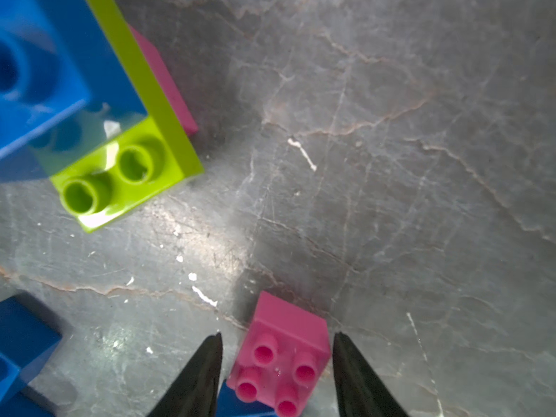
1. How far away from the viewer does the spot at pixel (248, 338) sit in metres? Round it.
0.09 metres
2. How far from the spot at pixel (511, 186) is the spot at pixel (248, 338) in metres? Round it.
0.11 metres
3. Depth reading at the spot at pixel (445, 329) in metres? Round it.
0.10 metres
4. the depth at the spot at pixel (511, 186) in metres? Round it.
0.09 metres
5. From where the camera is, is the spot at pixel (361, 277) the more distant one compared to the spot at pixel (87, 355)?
No
